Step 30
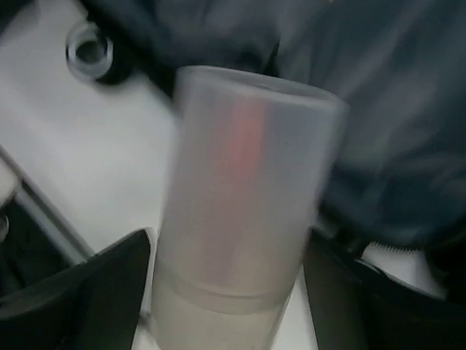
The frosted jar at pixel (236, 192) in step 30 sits 10.5 centimetres from the camera.
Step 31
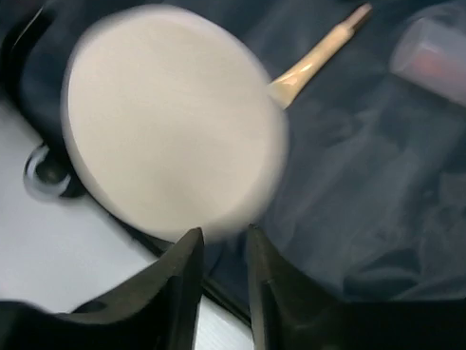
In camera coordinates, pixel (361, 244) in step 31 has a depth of 33.8 centimetres.
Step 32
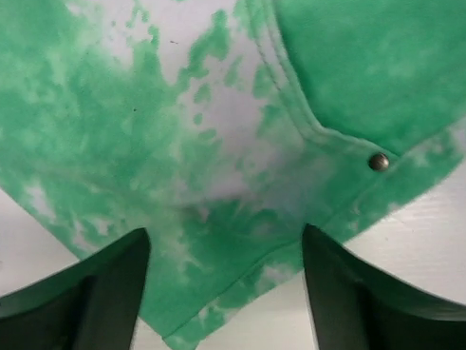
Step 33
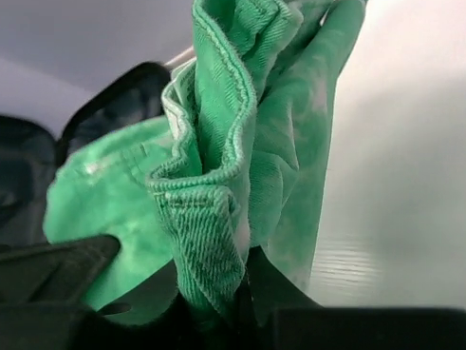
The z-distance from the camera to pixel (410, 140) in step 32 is 14.1 centimetres.
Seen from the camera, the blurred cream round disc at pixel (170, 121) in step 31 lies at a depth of 15.3 centimetres.
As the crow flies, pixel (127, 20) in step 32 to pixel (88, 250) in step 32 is 10.8 centimetres.
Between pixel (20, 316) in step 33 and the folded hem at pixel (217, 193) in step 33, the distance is 4.2 centimetres.
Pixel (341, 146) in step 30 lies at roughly 33.4 centimetres from the camera.
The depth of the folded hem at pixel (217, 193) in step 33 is 7.1 centimetres.
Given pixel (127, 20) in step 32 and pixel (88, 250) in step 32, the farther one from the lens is pixel (88, 250) in step 32.
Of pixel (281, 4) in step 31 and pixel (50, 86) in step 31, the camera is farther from pixel (281, 4) in step 31.
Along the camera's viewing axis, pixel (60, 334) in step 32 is 7.5 centimetres out.
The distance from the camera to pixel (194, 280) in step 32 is 18.3 centimetres.
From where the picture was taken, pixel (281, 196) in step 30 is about 10.6 centimetres away.
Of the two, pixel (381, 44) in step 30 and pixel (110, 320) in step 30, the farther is pixel (381, 44) in step 30.
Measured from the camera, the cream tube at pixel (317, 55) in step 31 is 38.8 centimetres away.
